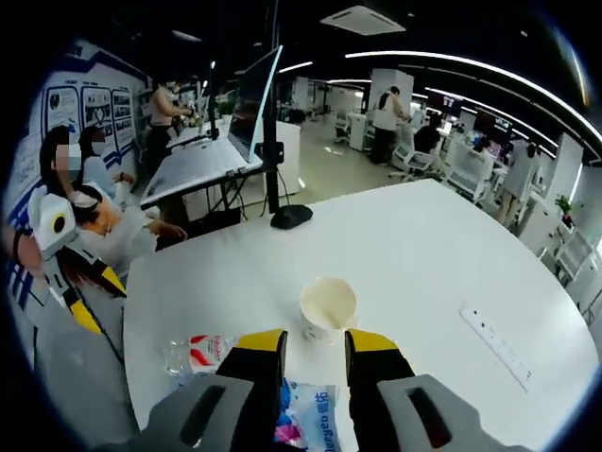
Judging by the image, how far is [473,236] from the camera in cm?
44.7

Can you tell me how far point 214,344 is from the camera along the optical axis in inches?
7.30

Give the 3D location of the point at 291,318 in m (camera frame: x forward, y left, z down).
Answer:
(0.276, 0.015, 0.137)

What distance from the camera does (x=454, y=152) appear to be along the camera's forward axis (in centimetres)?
186.2

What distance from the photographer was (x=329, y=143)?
4.07 meters

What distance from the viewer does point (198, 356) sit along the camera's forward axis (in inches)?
6.72

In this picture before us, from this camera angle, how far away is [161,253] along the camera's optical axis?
376 mm

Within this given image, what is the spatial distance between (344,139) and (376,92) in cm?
164.2

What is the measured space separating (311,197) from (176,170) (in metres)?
1.74

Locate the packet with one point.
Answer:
(310, 415)

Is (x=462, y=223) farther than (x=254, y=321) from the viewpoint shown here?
Yes

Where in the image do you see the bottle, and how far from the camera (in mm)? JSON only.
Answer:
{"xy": [198, 354], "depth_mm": 172}

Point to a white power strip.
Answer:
(497,344)

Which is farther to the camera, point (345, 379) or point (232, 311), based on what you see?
point (232, 311)

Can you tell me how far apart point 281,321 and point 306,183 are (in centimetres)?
217.4

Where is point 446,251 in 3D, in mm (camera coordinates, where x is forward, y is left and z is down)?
(397, -360, 58)

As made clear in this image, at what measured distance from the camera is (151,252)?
37.5 cm

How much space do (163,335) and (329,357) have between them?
262mm

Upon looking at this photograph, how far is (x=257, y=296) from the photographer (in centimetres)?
30.6

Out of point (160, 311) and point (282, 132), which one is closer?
point (160, 311)
